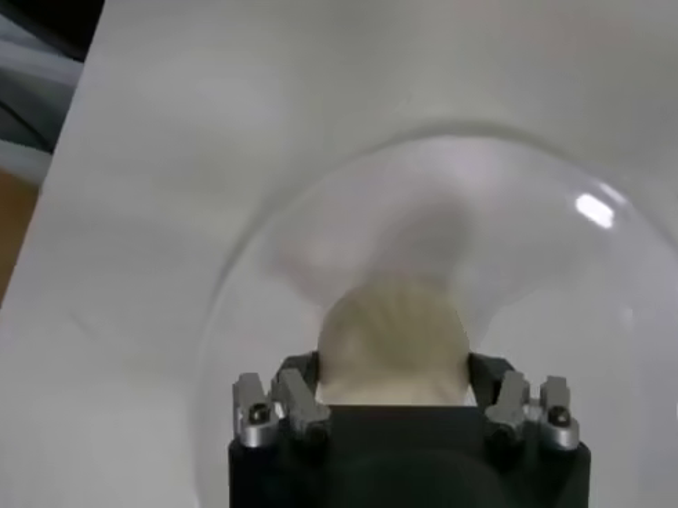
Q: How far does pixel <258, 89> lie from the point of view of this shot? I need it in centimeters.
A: 29.9
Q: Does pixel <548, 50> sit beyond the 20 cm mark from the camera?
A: Yes.
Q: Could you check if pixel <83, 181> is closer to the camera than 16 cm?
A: No.
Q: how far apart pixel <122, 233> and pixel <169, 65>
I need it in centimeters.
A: 11.3
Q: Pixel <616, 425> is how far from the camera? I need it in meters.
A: 0.277
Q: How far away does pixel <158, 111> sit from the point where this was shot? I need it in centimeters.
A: 29.8
